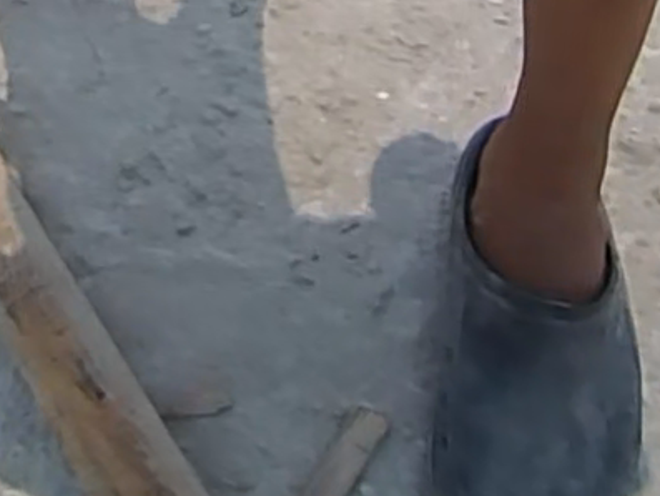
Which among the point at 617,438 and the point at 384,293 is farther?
the point at 384,293

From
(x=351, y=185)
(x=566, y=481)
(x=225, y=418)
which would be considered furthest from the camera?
(x=351, y=185)

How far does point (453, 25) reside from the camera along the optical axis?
2.399 feet

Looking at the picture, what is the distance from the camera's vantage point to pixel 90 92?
28.08 inches

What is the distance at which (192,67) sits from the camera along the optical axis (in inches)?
28.37

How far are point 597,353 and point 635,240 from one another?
0.394 ft

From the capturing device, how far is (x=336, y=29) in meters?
0.731

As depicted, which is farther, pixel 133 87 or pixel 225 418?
pixel 133 87

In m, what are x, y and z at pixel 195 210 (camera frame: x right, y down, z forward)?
(-0.090, -0.025, 0.672)

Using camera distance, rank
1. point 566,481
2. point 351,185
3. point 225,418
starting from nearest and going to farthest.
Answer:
point 566,481 → point 225,418 → point 351,185

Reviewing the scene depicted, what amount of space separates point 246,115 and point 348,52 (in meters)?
0.088

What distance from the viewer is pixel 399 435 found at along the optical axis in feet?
1.980

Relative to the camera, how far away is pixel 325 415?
23.92 inches

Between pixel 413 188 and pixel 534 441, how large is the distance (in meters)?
0.201

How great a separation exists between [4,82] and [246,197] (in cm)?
20.4

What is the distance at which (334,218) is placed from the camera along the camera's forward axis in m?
0.669

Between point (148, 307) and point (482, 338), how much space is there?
217mm

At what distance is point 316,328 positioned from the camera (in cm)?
63.3

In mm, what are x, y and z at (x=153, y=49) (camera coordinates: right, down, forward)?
(-128, -145, 730)

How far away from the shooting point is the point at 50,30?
0.739 metres

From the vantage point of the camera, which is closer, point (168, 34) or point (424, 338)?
point (424, 338)

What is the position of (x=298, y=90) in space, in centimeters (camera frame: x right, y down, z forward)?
(-2.2, -11.1, 71.1)

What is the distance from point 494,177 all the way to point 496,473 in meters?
0.164
